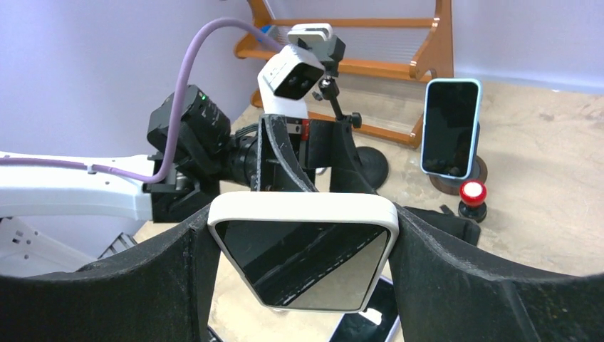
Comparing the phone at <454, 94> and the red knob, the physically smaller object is the red knob.
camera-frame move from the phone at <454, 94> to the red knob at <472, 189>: 2.5 cm right, 13.7 cm down and 0.4 cm back
